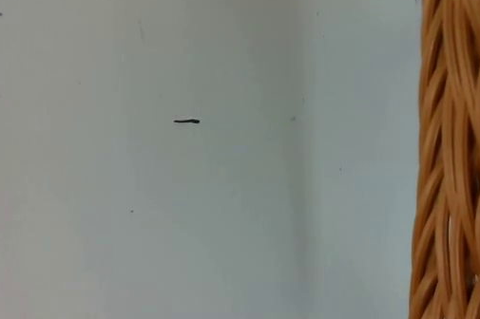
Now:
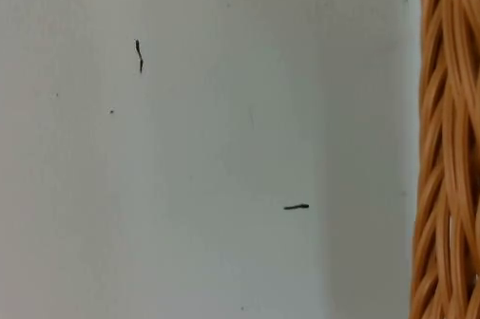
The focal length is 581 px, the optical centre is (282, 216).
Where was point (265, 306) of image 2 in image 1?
[156, 214]
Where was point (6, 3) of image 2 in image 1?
out of view
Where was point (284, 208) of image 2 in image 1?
[174, 121]
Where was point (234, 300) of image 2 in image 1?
[125, 207]
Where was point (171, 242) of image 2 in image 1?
[62, 147]
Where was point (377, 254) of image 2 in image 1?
[266, 175]
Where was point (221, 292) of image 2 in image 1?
[113, 199]
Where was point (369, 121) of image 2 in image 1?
[258, 51]
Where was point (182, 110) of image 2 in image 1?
[73, 23]
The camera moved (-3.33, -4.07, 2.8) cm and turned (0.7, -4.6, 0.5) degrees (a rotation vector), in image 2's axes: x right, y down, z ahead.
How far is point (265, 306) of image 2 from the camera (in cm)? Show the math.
Same point in image 1: (156, 214)
Lens distortion: small
Without the rotation = (156, 214) rotated by (-0.7, 4.6, -0.5) degrees = (204, 222)
Shift in y = 222 − 306 = -84 px
Pixels from centre = 222 − 216 = 6 px
Depth = (focal length × move down − pixels from centre × move ahead) ÷ shift = (581 × (-4.07) − 6 × 2.8) ÷ (-84) = (-2364.67 − 16.8) ÷ (-84) = -2381.47 ÷ (-84) = 28.4 cm
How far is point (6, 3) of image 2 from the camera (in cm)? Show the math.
Same point in image 1: out of view, so can't triangulate
Depth ≈ 23.1 cm
